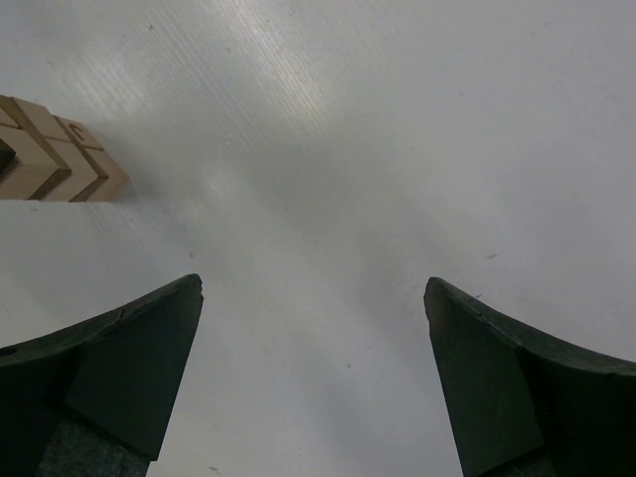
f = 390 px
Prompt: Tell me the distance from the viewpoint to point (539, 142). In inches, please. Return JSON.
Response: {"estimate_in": 12.4}

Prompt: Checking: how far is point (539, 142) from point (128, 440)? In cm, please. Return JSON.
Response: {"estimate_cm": 33.6}

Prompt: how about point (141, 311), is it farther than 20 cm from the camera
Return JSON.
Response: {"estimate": false}

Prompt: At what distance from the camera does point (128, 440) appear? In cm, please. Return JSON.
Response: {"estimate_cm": 9.7}

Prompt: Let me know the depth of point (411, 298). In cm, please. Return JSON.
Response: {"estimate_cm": 33.0}

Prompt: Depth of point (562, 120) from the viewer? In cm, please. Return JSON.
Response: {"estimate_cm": 31.3}

